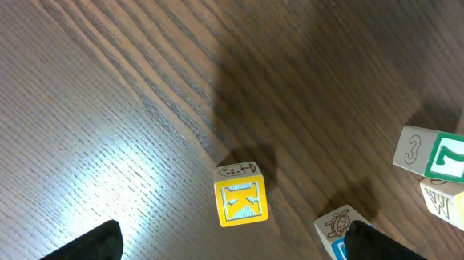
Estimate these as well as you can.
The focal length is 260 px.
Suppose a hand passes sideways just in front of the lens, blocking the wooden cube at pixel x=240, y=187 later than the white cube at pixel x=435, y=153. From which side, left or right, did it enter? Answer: Right.
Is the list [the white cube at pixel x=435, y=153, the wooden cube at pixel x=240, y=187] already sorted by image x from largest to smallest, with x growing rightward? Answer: Yes.
